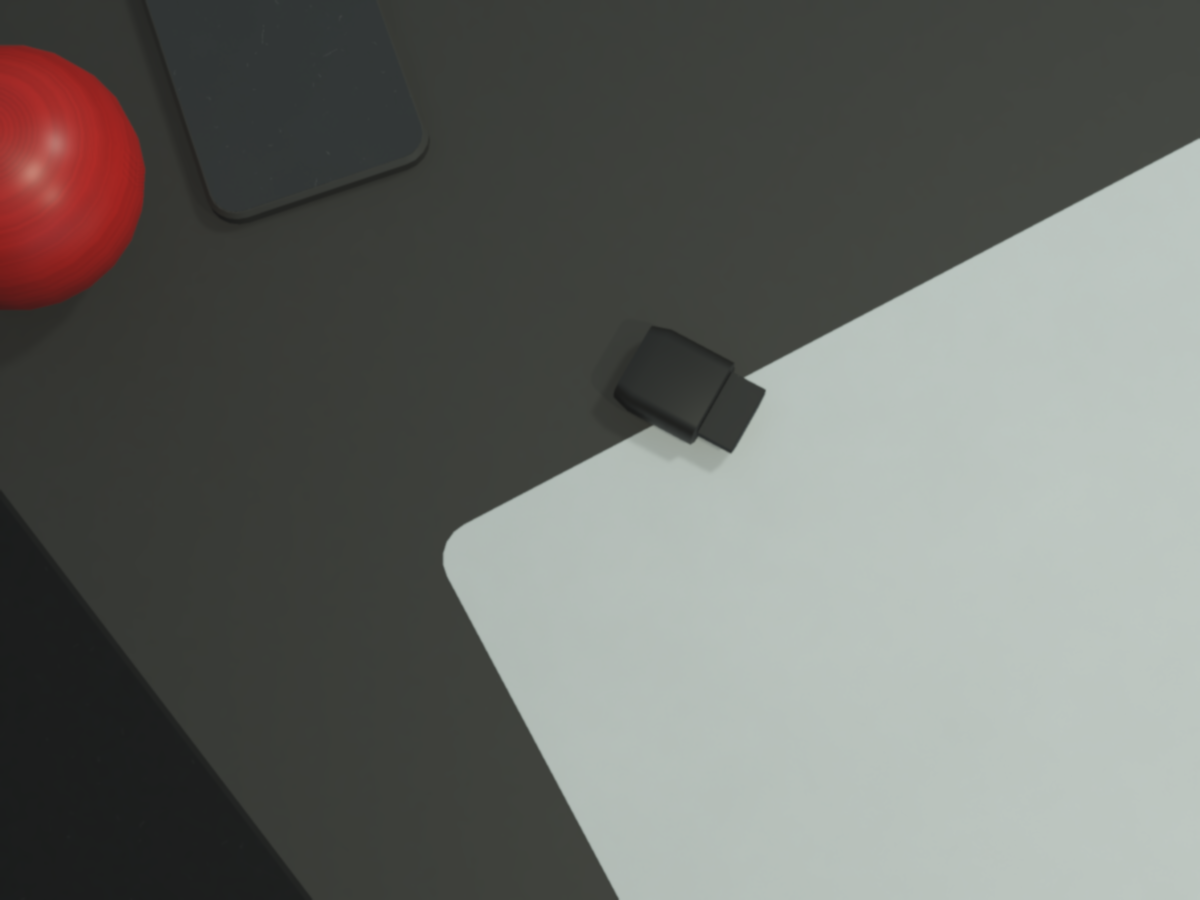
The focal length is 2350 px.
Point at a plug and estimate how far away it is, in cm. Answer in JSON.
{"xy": [688, 390], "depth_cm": 75.3}
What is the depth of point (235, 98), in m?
0.787
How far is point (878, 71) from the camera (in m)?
0.795
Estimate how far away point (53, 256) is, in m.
0.723
